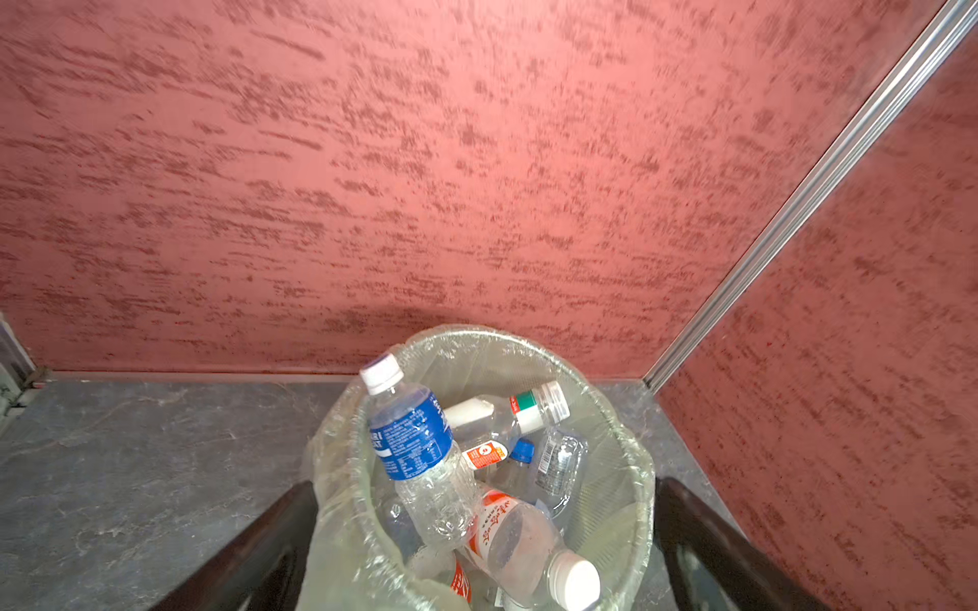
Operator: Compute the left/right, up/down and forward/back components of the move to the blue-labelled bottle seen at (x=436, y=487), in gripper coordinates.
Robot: left 1.6 in, then down 6.5 in, then forward 4.9 in
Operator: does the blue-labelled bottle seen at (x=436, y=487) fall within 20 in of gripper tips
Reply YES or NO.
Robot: YES
